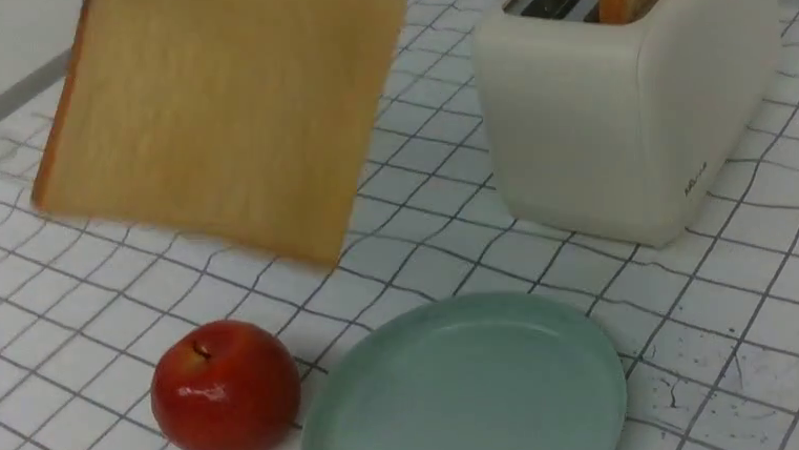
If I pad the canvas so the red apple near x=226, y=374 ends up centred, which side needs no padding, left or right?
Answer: right
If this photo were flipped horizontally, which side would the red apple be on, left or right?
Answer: right
